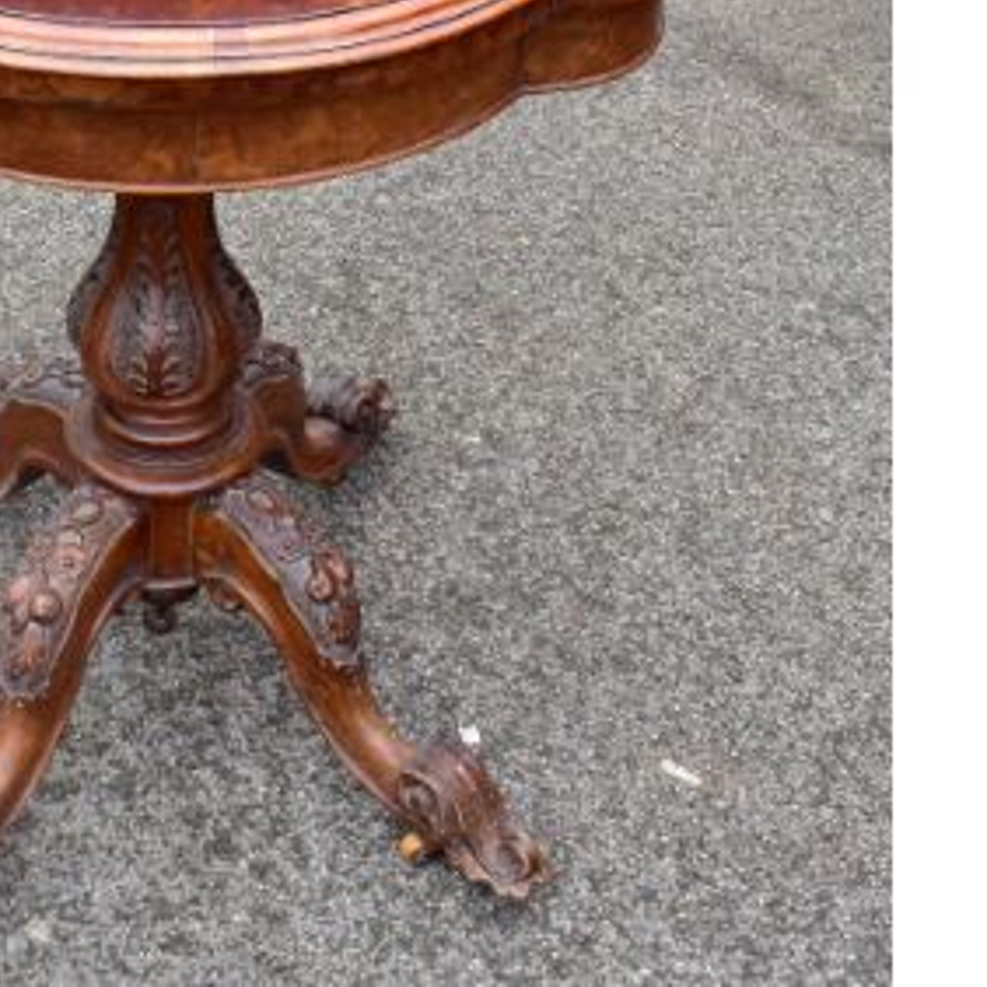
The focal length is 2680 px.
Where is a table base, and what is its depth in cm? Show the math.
Position in the image: (169, 547)
Endpoints: (134, 197), (407, 855)
Size in pixels = sqrt((407 - 134)^2 + (855 - 197)^2) = 712 px
True size: about 53.4 cm
Depth = focal length * true size / size in pixels = 2680 * 53.4 / 712 = 201.0 cm
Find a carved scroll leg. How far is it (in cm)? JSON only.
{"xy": [22, 715], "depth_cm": 197.3}
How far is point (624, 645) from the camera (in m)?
2.160
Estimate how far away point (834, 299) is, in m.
2.547
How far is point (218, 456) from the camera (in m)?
2.048
